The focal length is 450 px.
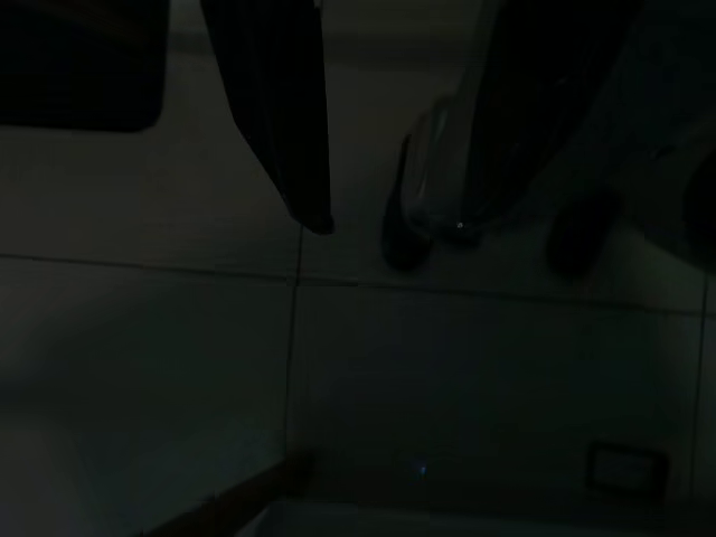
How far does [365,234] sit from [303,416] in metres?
0.278

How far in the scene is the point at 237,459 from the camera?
643 mm

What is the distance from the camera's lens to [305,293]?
64.3 cm

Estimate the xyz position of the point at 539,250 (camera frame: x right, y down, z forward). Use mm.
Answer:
(259, -38, 623)

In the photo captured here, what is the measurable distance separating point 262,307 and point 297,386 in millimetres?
126

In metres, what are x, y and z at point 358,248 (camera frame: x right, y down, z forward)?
(0.003, -0.040, 0.641)

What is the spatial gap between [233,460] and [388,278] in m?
0.349

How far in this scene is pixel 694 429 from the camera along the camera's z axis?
23.79 inches

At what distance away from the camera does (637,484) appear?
605 millimetres

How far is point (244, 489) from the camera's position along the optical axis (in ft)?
1.495

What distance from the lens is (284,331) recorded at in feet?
2.110

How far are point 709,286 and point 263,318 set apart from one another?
0.630m

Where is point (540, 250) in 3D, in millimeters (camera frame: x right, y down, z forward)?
(260, -38, 623)

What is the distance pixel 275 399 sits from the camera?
2.110 ft

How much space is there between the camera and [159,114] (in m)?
0.655

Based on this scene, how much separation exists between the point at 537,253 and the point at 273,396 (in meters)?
0.431

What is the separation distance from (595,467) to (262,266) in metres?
0.549

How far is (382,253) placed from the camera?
635mm
